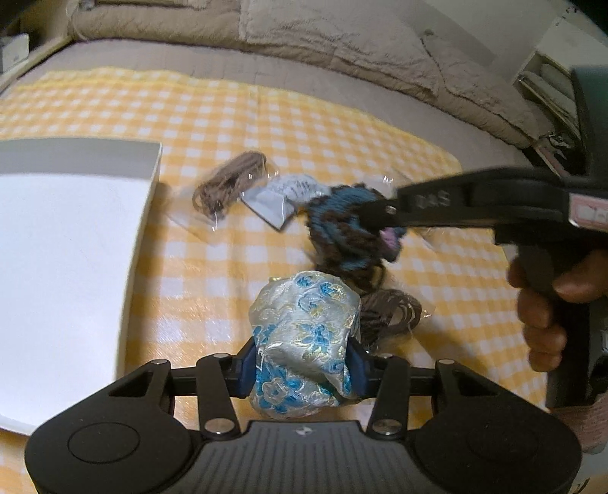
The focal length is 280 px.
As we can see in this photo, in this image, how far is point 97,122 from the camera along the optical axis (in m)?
0.273

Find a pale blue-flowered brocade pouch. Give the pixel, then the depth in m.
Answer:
[304,338], 0.121 m

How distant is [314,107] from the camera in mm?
462

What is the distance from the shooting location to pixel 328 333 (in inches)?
4.85

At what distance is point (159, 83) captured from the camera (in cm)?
36.0

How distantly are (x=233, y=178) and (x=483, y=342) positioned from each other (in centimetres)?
35.6

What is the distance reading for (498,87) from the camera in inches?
32.67

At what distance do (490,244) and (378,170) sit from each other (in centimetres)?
25.4

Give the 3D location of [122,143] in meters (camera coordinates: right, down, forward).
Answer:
(-0.183, -0.134, 0.217)

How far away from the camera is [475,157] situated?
0.676 m

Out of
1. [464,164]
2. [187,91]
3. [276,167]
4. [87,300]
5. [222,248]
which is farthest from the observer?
[464,164]

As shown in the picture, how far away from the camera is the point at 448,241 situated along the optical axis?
0.383 meters

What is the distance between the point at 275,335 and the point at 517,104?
150.4 cm

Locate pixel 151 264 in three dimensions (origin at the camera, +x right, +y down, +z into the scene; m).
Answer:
(-0.131, -0.011, 0.216)

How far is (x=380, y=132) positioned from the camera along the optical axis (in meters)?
0.501

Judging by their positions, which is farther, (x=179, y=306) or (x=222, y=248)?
(x=222, y=248)

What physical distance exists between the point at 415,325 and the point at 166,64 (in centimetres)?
65.2

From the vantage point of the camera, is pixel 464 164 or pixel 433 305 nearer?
pixel 433 305
